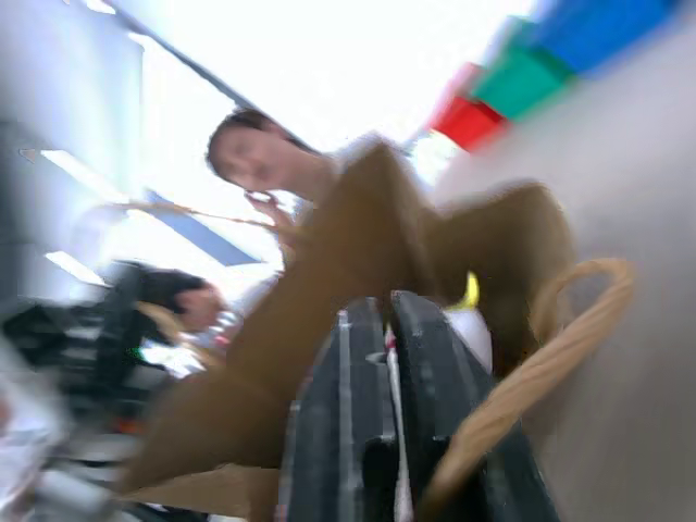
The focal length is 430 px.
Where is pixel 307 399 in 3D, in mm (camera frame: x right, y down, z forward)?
(-5, 20, 62)

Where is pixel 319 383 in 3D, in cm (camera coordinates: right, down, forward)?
(-0.3, 1.8, 6.4)

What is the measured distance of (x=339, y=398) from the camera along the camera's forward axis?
0.06 metres

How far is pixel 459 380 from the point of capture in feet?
0.21

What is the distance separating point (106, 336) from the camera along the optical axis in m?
0.23

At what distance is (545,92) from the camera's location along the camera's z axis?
50.9 cm

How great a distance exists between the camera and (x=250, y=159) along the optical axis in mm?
883

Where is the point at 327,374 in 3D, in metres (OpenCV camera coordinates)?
(-0.002, 0.017, 0.065)

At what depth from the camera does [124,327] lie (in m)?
0.23

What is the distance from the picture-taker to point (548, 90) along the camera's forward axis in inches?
19.87

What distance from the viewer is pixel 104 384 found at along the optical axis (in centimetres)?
22.6

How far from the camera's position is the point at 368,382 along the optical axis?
62mm

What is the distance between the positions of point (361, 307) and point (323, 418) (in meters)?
0.03
